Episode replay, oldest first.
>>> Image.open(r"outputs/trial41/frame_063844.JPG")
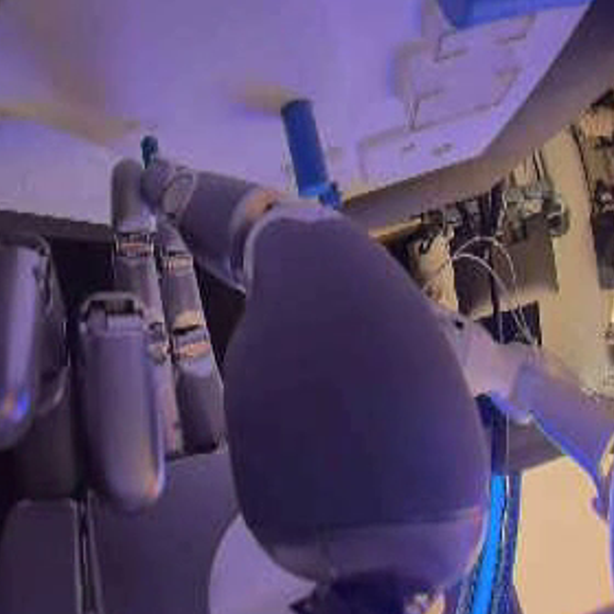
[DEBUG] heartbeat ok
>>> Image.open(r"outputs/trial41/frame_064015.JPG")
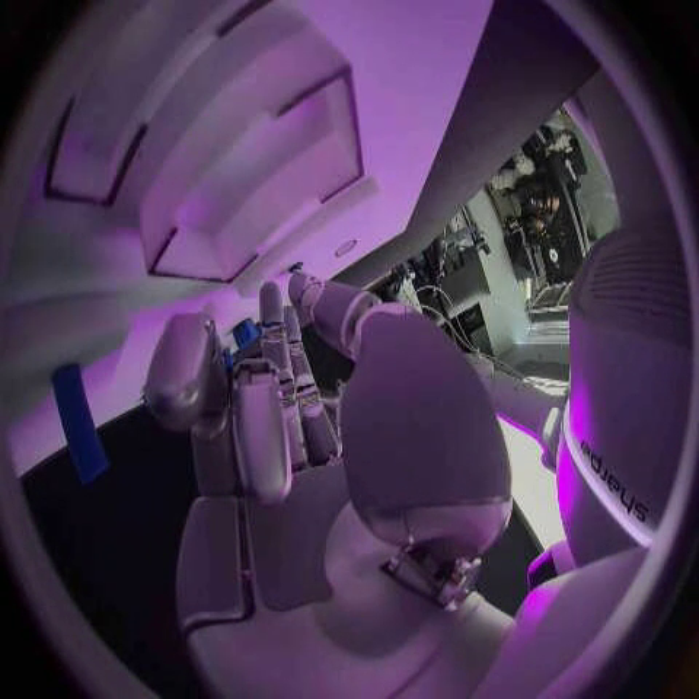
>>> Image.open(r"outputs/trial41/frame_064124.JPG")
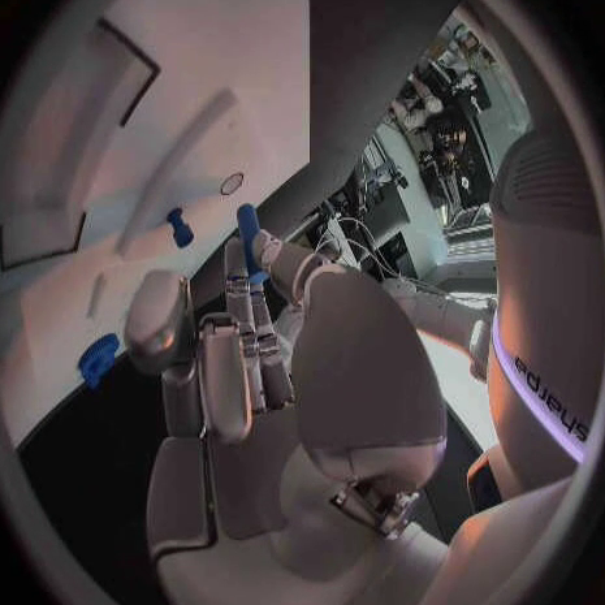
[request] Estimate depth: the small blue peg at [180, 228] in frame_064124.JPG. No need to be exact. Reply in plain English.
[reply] From the lens, the small blue peg at [180, 228] in frame_064124.JPG is about 10 centimetres away.
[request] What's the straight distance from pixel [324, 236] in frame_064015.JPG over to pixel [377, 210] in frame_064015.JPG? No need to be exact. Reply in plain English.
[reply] The direct distance between pixel [324, 236] in frame_064015.JPG and pixel [377, 210] in frame_064015.JPG works out to 5 centimetres.
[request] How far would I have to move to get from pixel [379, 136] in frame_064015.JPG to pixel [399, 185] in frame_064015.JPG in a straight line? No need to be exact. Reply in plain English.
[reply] From pixel [379, 136] in frame_064015.JPG to pixel [399, 185] in frame_064015.JPG it is 6 centimetres.
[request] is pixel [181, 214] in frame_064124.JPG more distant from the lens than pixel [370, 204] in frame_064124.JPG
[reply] No.
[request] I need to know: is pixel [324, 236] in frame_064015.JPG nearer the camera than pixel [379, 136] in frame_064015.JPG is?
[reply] No.
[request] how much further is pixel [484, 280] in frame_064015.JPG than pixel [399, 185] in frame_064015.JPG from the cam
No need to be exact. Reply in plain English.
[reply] The depth of pixel [484, 280] in frame_064015.JPG exceeds that of pixel [399, 185] in frame_064015.JPG by 115 centimetres.
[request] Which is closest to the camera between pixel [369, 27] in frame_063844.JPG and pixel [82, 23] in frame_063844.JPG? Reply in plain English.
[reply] Pixel [369, 27] in frame_063844.JPG and pixel [82, 23] in frame_063844.JPG differ in depth, and the closer of them is pixel [82, 23] in frame_063844.JPG.
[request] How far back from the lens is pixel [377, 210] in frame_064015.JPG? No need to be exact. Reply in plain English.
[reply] The distance from the camera to pixel [377, 210] in frame_064015.JPG comes out to 14 centimetres.
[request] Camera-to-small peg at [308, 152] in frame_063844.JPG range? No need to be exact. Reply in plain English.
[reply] Relative to the camera, the small peg at [308, 152] in frame_063844.JPG sits at a depth of 13 centimetres.
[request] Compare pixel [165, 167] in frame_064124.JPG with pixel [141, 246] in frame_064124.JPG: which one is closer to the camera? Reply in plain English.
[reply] The nearer to the camera, of pixel [165, 167] in frame_064124.JPG and pixel [141, 246] in frame_064124.JPG, is pixel [165, 167] in frame_064124.JPG.
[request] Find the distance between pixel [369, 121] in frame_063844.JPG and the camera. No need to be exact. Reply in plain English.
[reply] The range from the camera to pixel [369, 121] in frame_063844.JPG is 19 centimetres.
